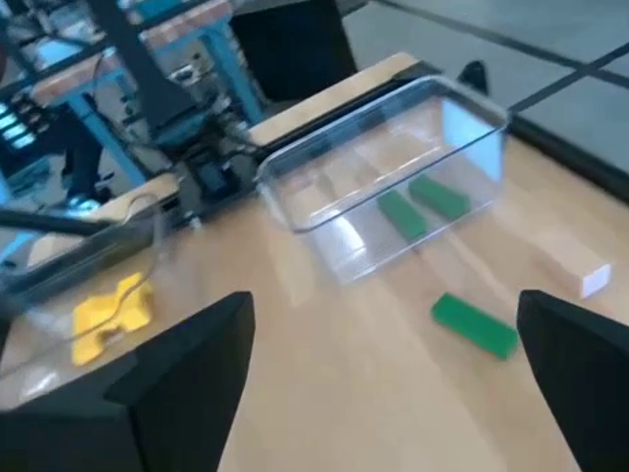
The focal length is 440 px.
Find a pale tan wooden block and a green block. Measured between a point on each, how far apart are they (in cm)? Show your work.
Pale tan wooden block: pixel (567, 259), depth ≈ 37.1 cm
Green block: pixel (458, 316), depth ≈ 38.6 cm
Offset across the image ≈ 10.3 cm
Depth offset = 38.6 − 37.1 = 1.5 cm
Distance = √(offset across the image² + depth offset²) = √(10.3² + 1.5²) = 10.4 cm
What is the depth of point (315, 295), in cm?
46.4
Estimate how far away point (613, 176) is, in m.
0.427
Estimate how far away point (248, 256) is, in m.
0.544
